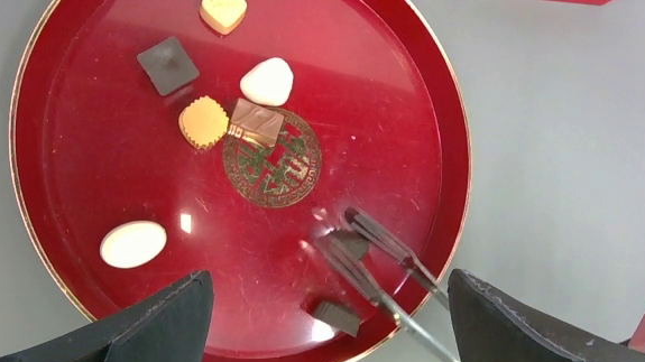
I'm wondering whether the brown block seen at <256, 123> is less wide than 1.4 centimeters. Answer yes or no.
No.
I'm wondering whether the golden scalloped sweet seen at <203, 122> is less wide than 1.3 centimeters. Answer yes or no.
No.
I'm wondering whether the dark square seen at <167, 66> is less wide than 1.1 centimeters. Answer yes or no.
No.
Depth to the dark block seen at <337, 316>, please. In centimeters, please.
30.4 centimeters.
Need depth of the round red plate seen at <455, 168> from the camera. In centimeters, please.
34.6 centimeters.
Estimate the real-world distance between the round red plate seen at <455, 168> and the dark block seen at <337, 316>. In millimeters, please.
150 millimeters.
